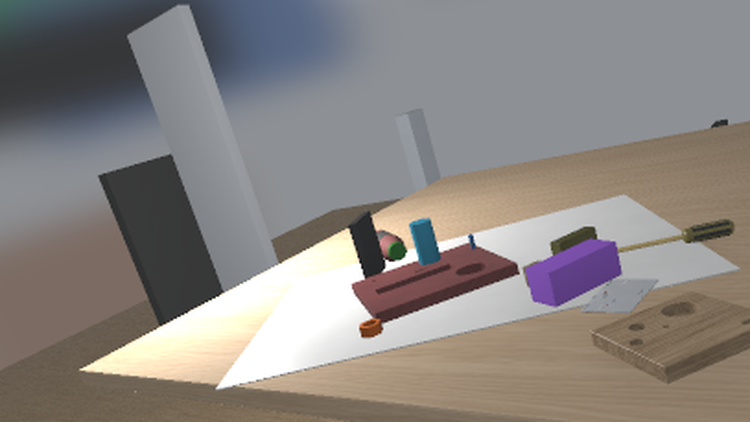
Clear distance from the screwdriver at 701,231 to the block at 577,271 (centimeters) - 3 centimetres
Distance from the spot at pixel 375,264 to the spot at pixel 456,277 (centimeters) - 20 centimetres
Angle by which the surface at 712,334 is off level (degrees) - 1 deg
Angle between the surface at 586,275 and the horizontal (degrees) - 90 deg
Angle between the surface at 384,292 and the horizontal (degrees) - 2 deg
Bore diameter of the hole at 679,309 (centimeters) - 3 centimetres
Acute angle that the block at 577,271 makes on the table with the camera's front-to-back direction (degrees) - 68 deg
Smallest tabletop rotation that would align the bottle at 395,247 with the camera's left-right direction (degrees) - 75 deg
